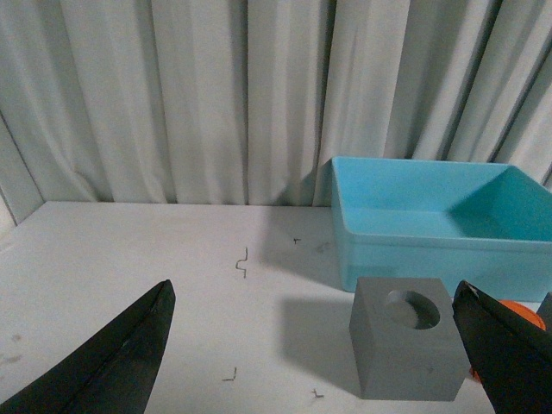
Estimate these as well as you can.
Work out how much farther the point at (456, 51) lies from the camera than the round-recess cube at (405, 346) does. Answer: 20.4 cm
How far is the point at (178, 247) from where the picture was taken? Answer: 54.8 cm
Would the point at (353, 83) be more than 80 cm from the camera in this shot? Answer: no
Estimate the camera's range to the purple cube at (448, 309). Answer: The camera can't see the purple cube from here.
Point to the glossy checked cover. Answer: I don't see a glossy checked cover.
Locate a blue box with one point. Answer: (431, 224)
